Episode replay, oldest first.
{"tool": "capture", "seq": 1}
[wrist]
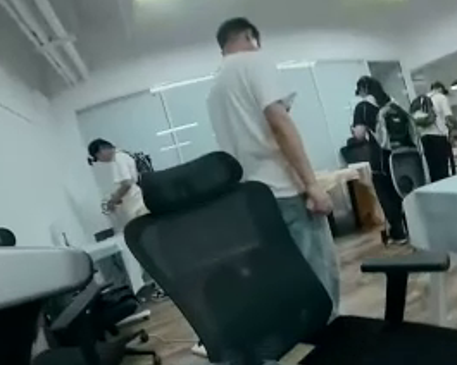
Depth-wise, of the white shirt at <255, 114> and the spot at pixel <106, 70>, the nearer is the white shirt at <255, 114>.
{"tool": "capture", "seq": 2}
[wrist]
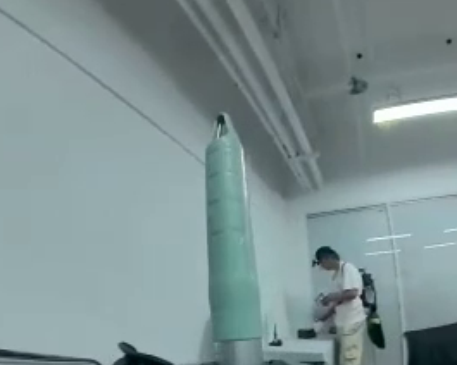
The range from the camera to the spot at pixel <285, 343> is 2181 millimeters.
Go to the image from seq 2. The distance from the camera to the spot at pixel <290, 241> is 3438 millimeters.
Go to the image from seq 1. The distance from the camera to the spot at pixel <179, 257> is 703 millimeters.
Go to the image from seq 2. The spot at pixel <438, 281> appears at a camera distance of 2351 millimeters.
